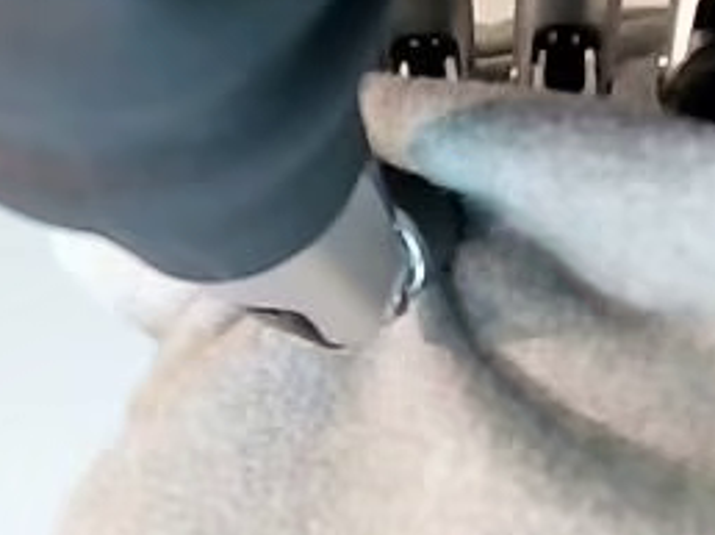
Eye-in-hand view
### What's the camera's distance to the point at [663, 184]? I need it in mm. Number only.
114

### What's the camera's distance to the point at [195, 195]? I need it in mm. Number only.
73

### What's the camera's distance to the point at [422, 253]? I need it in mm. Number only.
119

